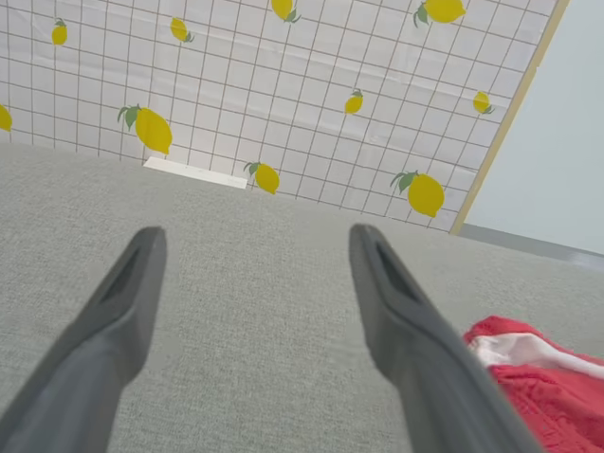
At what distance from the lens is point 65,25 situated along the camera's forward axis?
0.809 m

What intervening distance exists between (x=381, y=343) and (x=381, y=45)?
85.2cm

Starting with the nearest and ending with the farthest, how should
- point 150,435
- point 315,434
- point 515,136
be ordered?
point 150,435, point 315,434, point 515,136

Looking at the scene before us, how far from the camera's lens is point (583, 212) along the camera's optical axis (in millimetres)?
1180

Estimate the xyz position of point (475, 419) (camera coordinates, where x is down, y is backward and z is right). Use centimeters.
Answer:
(2.6, -6.7, 2.3)

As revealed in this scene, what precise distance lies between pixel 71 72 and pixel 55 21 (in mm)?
98

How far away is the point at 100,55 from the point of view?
842 millimetres

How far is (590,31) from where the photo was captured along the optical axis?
3.154 ft

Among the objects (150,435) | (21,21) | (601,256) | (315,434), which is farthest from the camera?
(601,256)

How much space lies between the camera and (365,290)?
0.094 m

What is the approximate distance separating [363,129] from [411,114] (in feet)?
0.307

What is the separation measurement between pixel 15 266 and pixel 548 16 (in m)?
0.916

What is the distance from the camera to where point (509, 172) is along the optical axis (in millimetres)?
1120

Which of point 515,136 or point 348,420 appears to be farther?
point 515,136

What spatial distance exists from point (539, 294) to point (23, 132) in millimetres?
973

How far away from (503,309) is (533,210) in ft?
2.892

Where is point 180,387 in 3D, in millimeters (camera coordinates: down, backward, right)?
(84, -240, -64)

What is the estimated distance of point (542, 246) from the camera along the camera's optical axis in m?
1.224

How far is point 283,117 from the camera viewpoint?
91.5 centimetres

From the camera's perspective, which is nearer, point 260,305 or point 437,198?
point 260,305

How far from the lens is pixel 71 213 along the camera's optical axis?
0.344 meters

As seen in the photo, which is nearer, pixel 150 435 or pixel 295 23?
pixel 150 435

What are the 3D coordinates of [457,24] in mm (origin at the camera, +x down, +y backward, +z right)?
(-359, -837, 270)
